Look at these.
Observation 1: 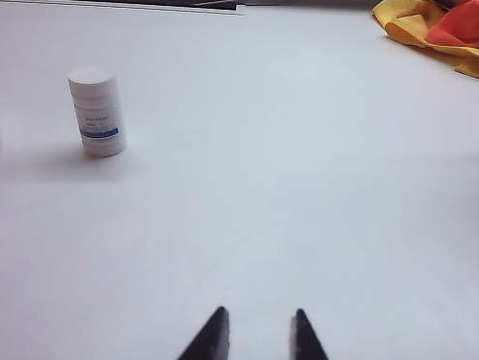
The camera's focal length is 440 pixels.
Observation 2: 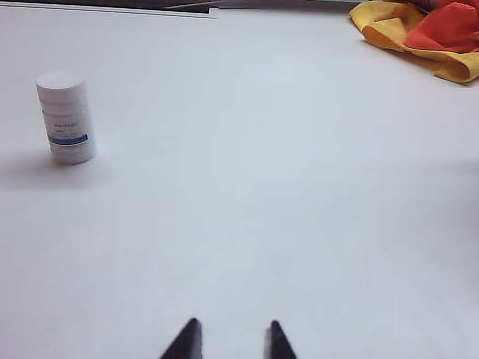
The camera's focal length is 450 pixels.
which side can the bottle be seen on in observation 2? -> left
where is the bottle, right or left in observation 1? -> left
